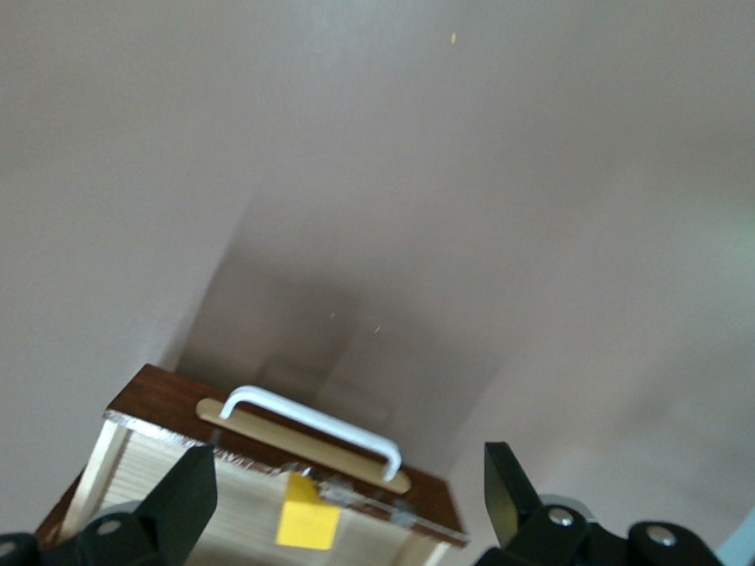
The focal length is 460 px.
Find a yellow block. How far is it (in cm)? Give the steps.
Position in the image: (308, 524)
Opposite edges: (282, 508), (337, 520)
Apparent size = sqrt((337 - 282)**2 + (520 - 508)**2) = 56 px
Real size ~ 5.0 cm
Depth = focal length * real size / apparent size = 460 * 5.0 / 56 = 41.1 cm
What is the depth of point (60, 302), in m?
0.488
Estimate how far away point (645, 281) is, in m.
0.535
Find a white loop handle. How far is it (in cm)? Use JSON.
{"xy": [248, 394], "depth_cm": 38.0}
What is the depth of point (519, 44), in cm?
44.2
